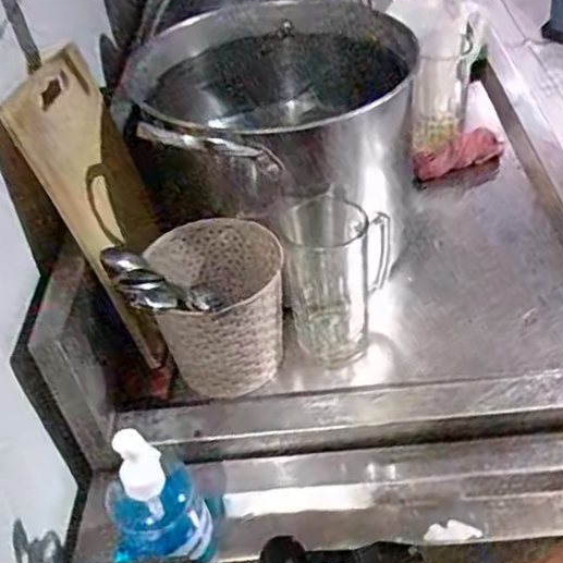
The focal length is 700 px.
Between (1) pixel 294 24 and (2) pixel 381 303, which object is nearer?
(2) pixel 381 303

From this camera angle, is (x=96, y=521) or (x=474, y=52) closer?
(x=96, y=521)

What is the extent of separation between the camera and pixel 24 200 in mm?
640

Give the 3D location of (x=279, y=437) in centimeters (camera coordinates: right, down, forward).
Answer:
(-0.2, 15.3, 68.6)

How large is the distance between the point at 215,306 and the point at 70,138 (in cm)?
21.6

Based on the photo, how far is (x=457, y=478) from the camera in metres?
0.651

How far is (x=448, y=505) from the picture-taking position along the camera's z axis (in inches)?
25.26

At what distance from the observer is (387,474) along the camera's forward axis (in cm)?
66.1

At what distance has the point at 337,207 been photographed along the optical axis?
0.723m

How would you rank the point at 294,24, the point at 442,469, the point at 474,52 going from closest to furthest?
the point at 442,469
the point at 294,24
the point at 474,52

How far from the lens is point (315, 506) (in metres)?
0.656

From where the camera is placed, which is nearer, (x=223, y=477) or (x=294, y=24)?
(x=223, y=477)

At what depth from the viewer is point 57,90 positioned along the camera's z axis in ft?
2.229

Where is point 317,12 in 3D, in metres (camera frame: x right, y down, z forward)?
(0.047, -0.349, 0.899)

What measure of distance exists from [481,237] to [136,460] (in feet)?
1.950

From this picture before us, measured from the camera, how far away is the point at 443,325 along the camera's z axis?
79.4cm

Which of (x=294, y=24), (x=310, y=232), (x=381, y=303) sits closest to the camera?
(x=310, y=232)

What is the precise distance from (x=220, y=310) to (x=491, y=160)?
54.3cm

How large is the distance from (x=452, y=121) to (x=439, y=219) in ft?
0.599

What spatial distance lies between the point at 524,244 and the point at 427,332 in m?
0.214

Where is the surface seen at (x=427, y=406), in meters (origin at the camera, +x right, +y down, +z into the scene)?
(0.146, 0.125, 0.686)

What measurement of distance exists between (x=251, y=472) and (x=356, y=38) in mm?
581

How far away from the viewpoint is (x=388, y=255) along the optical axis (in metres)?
0.770
